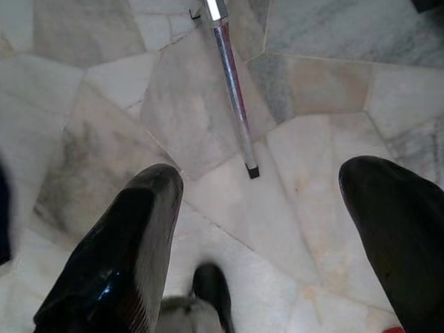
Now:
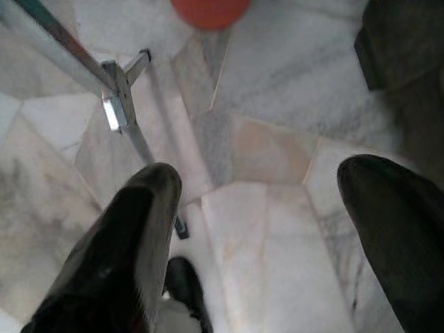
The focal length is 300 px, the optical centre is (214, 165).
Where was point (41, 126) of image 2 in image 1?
[105, 89]
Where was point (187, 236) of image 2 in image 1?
[258, 174]
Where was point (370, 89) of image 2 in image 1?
[419, 11]
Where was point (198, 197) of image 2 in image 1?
[263, 135]
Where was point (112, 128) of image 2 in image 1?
[212, 16]
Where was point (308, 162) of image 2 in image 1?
[367, 88]
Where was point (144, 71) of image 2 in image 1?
[194, 27]
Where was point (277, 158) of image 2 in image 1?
[334, 89]
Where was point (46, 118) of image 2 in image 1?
[109, 81]
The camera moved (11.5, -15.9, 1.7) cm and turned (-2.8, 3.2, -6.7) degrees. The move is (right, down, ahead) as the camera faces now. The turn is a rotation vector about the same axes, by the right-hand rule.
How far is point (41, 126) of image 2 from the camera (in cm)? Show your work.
In image 1: (105, 89)
Lens distortion: small
Corrected for the turn = (105, 89) rotated by (2.8, -3.2, 6.7) degrees = (95, 58)
Disparity in y = 58 − 126 = -68 px
Pixels from centre = 58 − 165 = -107 px
Depth = (focal length × move down − pixels from centre × move ahead) ÷ disparity = (300 × (-15.9) − (-107) × 1.7) ÷ (-68) = (-4770 − (-181.9)) ÷ (-68) = -4588.1 ÷ (-68) = 67.5 cm
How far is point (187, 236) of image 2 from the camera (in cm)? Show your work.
In image 1: (258, 174)
Lens distortion: small
Corrected for the turn = (258, 174) rotated by (2.8, -3.2, 6.7) degrees = (241, 163)
Disparity in y = 163 − 236 = -73 px
Pixels from centre = 163 − 165 = -2 px
Depth = (focal length × move down − pixels from centre × move ahead) ÷ disparity = (300 × (-15.9) − (-2) × 1.7) ÷ (-73) = (-4770 − (-3.4)) ÷ (-73) = -4766.6 ÷ (-73) = 65.3 cm
